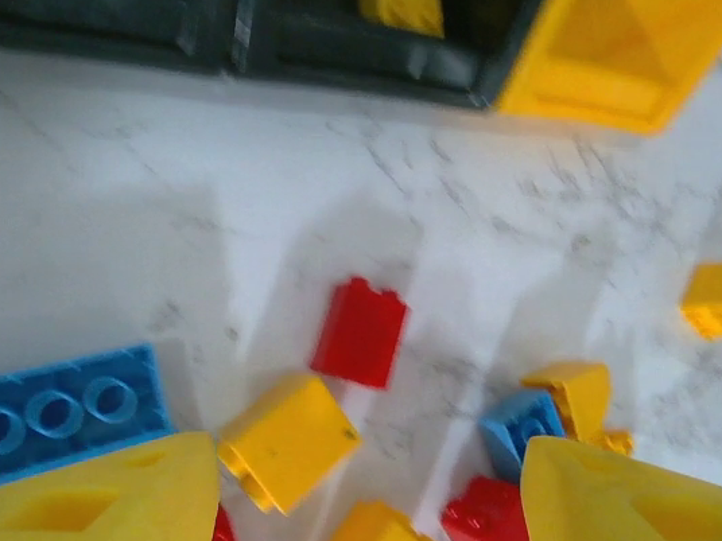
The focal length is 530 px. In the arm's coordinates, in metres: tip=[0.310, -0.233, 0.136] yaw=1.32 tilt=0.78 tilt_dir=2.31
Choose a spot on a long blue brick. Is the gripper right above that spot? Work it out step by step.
Long blue brick: pixel (51, 415)
Where the gripper would land: (221, 405)
Gap right in the image ≈ -0.056 m
Gap up in the image ≈ 0.000 m
Image right, in the arm's axes = (cos(yaw), sin(yaw)) = (cos(1.32), sin(1.32)) = (0.248, 0.969)
Image up, in the arm's axes = (-sin(yaw), cos(yaw)) = (-0.969, 0.248)
Move = gap right × image right + gap up × image up = -0.056 × (0.248, 0.969) + 0.000 × (-0.969, 0.248) = (-0.014, -0.054) m
Goal = tip + move = (0.310, -0.233) + (-0.014, -0.054) = (0.296, -0.287) m
Length of the move = √((-0.014)² + (-0.054)²) = 0.056 m
Lined up (within 0.02 m)? 0.056 ≥ 0.02, so no
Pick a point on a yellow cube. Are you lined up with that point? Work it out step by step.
Yellow cube: pixel (287, 438)
Where the gripper would land: (221, 405)
Gap right in the image ≈ 0.017 m
Gap up in the image ≈ -0.009 m
Image right, in the arm's axes = (cos(yaw), sin(yaw)) = (cos(1.32), sin(1.32)) = (0.248, 0.969)
Image up, in the arm's axes = (-sin(yaw), cos(yaw)) = (-0.969, 0.248)
Move = gap right × image right + gap up × image up = 0.017 × (0.248, 0.969) + (-0.009) × (-0.969, 0.248) = (0.013, 0.014) m
Goal = tip + move = (0.310, -0.233) + (0.013, 0.014) = (0.323, -0.219) m
Length of the move = √(0.013² + 0.014²) = 0.019 m
Lined up (within 0.02 m)? 0.019 < 0.02, so yes
